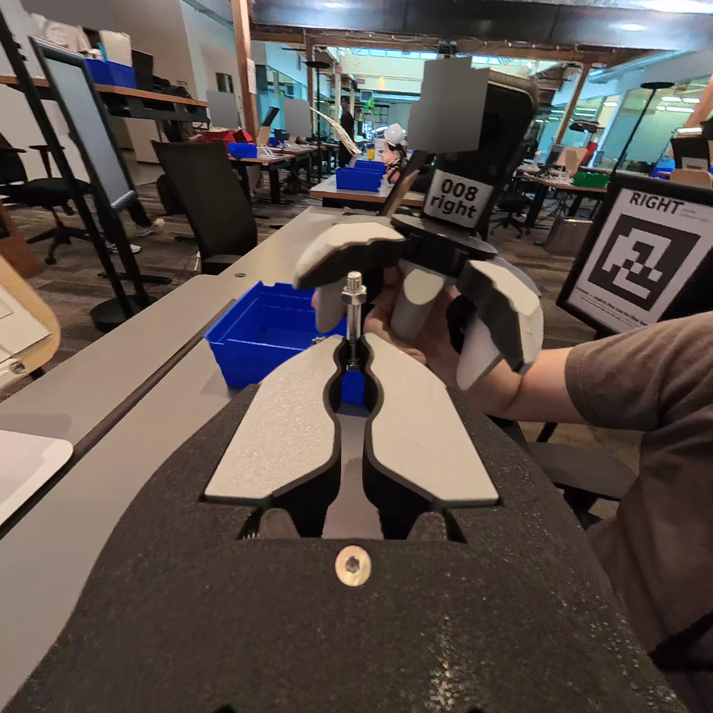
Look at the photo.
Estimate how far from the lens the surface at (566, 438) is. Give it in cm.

137.3cm.

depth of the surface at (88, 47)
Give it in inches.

65.7in.

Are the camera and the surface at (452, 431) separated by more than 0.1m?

No.

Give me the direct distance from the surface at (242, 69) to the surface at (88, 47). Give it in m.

4.387m.

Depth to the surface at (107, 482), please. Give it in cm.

34.5cm.

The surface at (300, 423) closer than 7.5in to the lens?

Yes.

